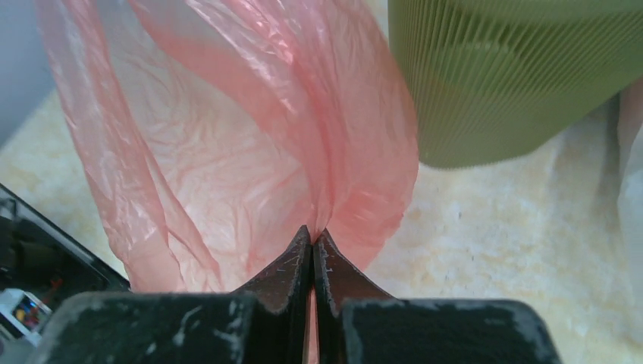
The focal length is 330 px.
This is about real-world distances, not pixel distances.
**Distance from the spot at (531, 17) to the spot at (437, 137)? Roughly is fine. Spell it out.**
nineteen centimetres

**Estimate how far from the lens the spot at (460, 205) is. Roughly is fine. Spell it out.**
forty-three centimetres

**Please identify which of the spot at (531, 17) and the spot at (620, 205) is nearest the camera.**
the spot at (531, 17)

**From the camera, how far is the spot at (437, 137)? Roughly is fine. Spell it out.**
thirty-six centimetres

**i need the depth for the spot at (42, 273)
Roughly is fine. Spell it out.**
forty-five centimetres

